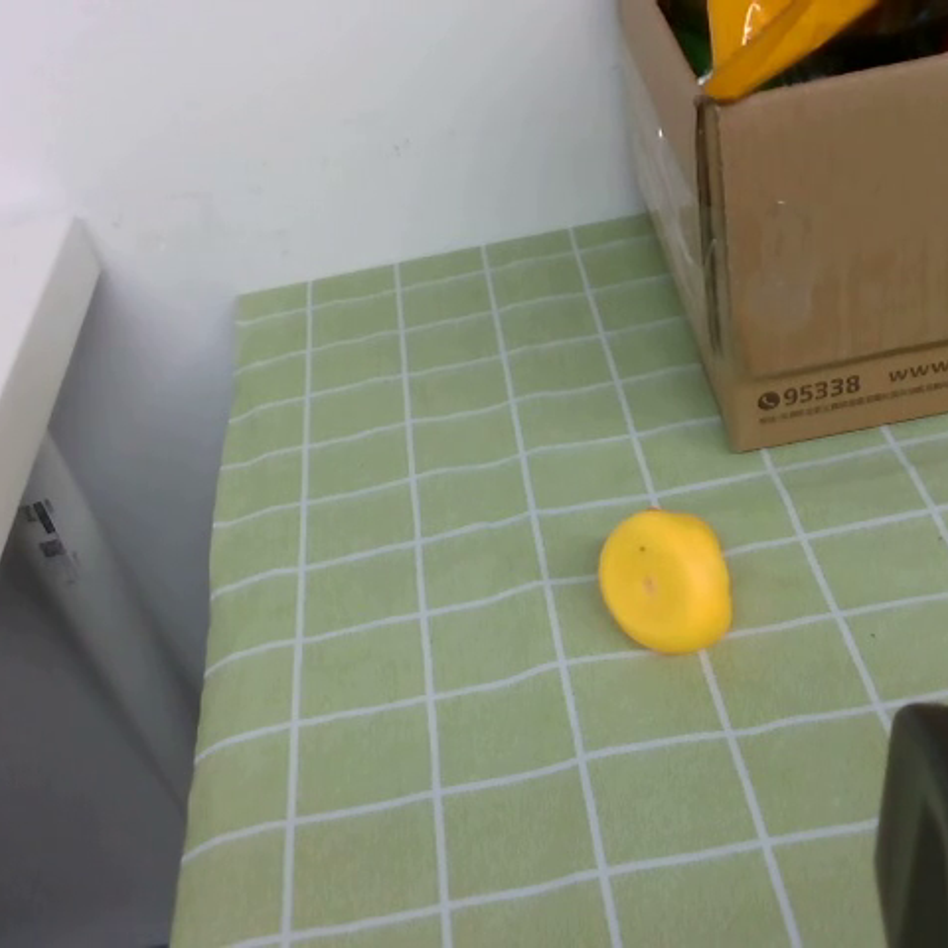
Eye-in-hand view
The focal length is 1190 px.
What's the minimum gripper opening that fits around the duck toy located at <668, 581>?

4.8 cm

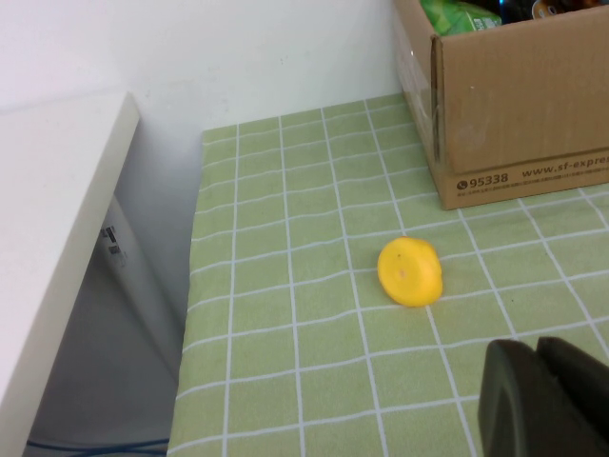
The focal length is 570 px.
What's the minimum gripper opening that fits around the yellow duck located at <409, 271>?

4.8 cm

